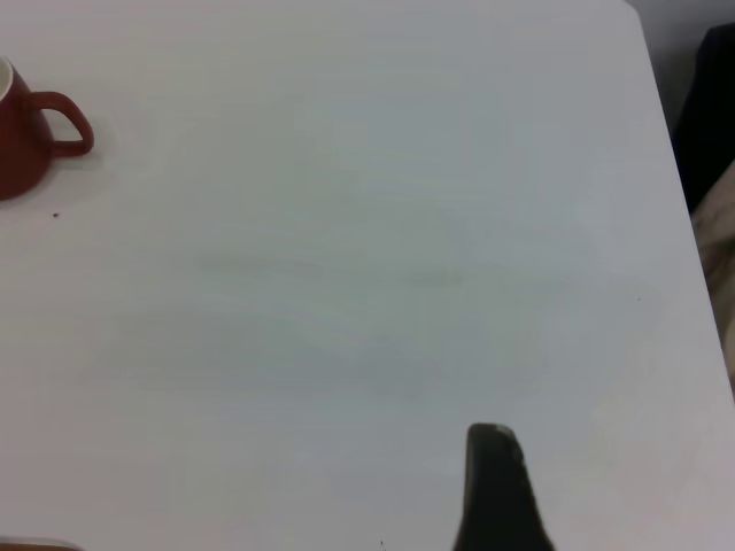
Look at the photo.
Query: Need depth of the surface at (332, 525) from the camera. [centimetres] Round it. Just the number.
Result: 41
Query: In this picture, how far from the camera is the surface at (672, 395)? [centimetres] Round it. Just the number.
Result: 47
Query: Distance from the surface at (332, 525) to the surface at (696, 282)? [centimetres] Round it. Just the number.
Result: 32
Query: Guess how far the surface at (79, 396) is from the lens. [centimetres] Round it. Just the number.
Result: 44
